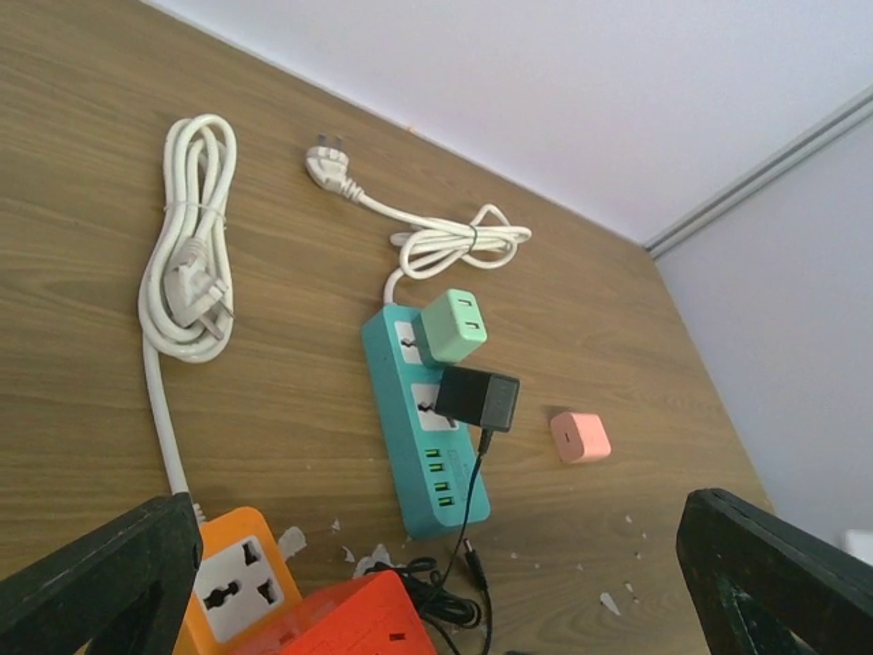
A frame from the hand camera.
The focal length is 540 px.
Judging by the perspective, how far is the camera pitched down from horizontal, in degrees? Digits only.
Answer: 38
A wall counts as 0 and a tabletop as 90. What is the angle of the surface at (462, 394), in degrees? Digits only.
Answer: 1
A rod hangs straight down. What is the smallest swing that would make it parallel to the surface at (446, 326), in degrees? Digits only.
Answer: 1
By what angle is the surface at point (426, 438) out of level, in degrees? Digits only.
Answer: 3
